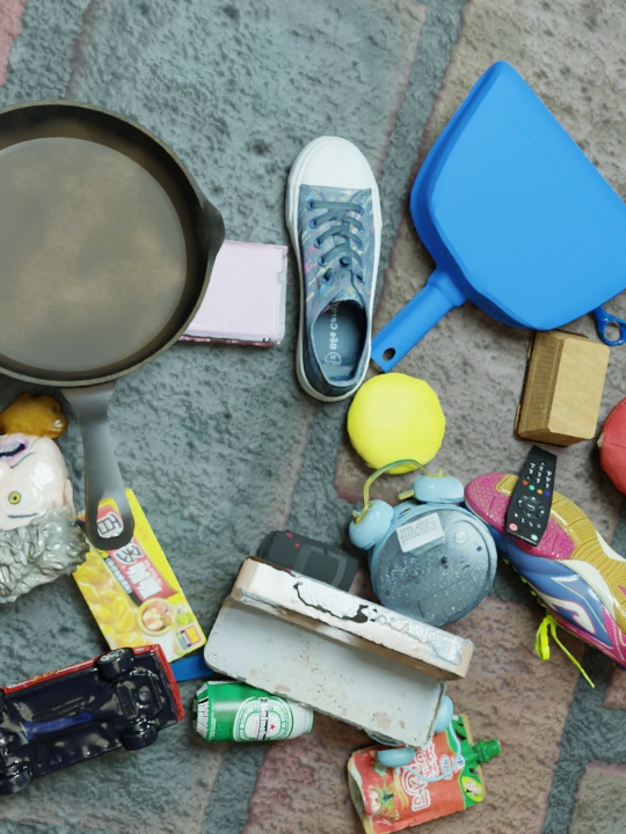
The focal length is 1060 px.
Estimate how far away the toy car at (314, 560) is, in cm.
96.2
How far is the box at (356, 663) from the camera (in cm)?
92.3
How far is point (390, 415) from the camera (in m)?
0.957
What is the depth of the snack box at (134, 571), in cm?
92.0
